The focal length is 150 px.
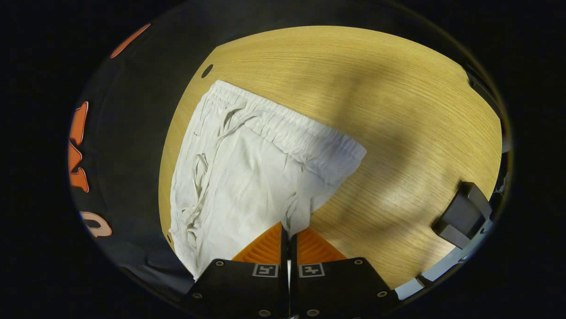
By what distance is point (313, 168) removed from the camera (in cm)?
13.8

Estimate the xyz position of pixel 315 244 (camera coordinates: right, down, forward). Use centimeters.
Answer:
(2.5, 7.4, 9.5)

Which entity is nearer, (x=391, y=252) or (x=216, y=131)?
(x=391, y=252)

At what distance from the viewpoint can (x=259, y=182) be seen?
0.167 metres

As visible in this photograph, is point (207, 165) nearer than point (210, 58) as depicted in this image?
Yes

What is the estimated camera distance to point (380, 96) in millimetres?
112

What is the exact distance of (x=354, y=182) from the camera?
119mm

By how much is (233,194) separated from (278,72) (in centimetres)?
20.5

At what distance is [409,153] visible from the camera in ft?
0.307

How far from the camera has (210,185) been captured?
0.217 metres

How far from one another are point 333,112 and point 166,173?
54.8cm

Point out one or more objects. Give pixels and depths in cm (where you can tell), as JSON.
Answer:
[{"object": "trousers", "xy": [239, 184], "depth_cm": 18.4}, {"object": "dark grey block", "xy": [462, 214]}, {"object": "elastic waistband", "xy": [290, 126], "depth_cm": 15.8}]

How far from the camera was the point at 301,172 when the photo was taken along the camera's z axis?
143 mm

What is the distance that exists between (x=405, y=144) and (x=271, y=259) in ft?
0.477

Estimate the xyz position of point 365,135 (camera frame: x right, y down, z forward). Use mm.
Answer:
(74, -24, 118)

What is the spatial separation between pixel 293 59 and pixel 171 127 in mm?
498

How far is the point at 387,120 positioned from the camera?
0.107 meters

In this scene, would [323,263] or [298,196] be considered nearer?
[323,263]
